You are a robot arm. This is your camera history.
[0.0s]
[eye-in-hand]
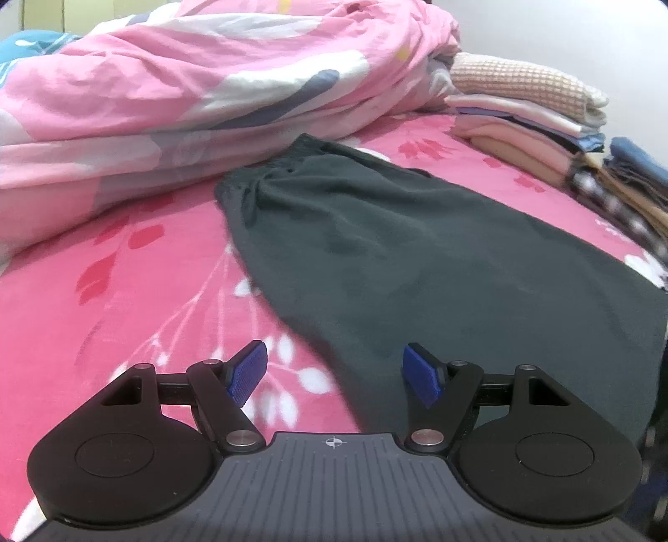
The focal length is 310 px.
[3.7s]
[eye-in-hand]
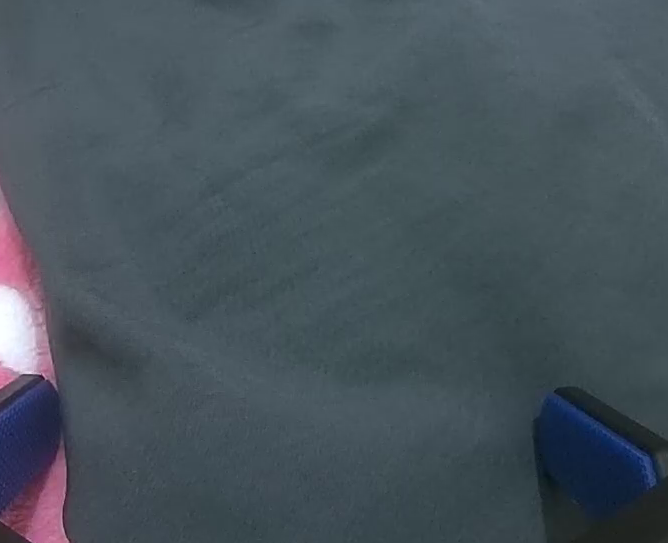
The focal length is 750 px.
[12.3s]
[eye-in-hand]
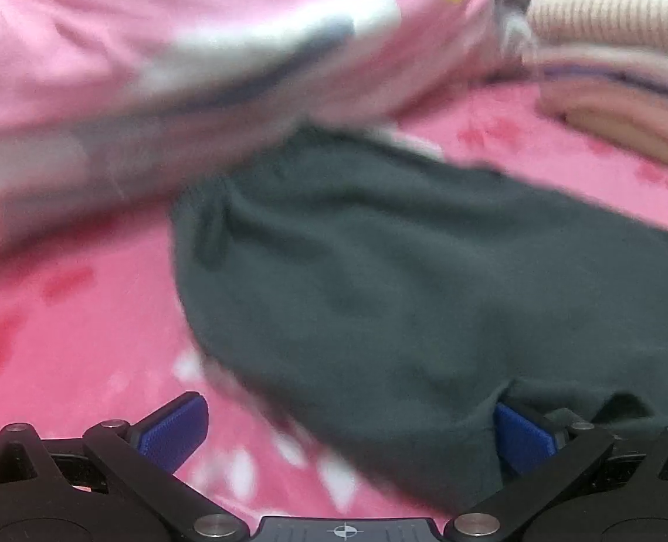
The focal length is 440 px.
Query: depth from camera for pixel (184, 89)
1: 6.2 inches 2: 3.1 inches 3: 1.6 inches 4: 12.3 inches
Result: 4: 12.3 inches
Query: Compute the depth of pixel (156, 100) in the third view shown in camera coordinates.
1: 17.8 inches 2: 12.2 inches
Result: 2: 12.2 inches
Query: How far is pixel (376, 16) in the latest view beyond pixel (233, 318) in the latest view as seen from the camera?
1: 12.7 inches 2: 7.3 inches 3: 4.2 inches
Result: 2: 7.3 inches
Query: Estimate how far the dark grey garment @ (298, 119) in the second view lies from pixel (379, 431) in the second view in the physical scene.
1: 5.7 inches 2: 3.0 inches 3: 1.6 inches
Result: 2: 3.0 inches
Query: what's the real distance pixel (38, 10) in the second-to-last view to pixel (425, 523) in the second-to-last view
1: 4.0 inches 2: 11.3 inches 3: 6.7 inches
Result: 3: 6.7 inches
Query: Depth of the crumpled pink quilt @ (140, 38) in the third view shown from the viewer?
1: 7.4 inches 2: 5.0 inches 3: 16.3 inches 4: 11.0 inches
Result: 4: 11.0 inches
